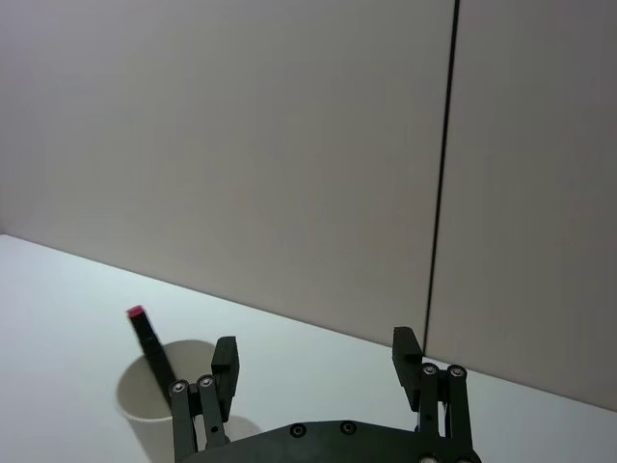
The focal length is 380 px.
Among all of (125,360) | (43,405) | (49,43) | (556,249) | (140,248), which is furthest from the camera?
(140,248)

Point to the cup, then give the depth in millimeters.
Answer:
[144, 404], 318 millimeters

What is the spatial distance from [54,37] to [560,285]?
2.333 feet

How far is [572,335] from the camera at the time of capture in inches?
14.48

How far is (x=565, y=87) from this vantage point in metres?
0.295

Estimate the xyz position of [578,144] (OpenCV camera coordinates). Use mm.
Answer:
(221, -71, 305)

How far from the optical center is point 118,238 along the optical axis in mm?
692

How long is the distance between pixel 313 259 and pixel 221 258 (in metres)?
0.165

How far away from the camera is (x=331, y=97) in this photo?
395 mm

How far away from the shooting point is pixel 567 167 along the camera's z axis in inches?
12.42

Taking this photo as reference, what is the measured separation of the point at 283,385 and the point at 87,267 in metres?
0.461

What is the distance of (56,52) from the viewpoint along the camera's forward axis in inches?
21.76

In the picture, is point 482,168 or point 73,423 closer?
point 482,168

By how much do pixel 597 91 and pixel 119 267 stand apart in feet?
2.468

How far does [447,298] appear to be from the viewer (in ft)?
1.375

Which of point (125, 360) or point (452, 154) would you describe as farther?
point (125, 360)

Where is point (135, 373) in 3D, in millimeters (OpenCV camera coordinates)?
(-143, 118, 315)

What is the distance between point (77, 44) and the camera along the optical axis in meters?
0.526
